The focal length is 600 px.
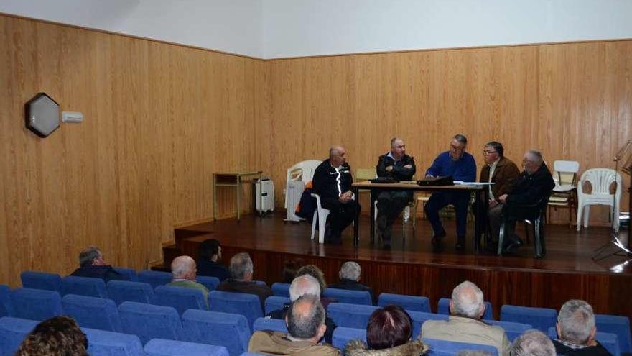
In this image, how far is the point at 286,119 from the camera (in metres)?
10.3

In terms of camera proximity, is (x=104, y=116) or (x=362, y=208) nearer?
(x=104, y=116)

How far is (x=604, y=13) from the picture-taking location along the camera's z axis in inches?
325

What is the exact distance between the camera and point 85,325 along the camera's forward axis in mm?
3467

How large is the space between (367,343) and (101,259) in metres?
3.17

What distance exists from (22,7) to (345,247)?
13.7ft

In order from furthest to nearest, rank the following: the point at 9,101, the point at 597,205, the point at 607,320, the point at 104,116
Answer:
the point at 597,205, the point at 104,116, the point at 9,101, the point at 607,320

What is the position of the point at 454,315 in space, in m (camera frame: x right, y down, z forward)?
(0.74, 0.74, 3.22)

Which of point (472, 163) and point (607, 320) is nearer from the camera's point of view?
point (607, 320)

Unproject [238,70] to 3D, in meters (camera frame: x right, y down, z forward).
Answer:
(-1.25, -1.72, 9.61)

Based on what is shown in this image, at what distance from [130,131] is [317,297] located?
17.3 ft

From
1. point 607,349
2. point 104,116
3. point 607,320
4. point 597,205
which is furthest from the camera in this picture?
point 597,205

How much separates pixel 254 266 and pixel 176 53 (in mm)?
3387

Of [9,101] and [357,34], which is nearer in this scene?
[9,101]

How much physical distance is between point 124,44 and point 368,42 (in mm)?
3945

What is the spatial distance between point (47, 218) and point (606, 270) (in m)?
5.58

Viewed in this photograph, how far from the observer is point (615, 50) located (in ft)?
27.0

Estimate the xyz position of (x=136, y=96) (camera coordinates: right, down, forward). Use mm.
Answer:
(-2277, -1036, 7582)

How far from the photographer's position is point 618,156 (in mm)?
7863

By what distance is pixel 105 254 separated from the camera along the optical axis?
23.4 ft

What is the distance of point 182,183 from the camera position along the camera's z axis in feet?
27.6

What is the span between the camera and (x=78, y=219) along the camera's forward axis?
22.2 feet

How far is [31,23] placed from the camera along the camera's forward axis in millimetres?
6199
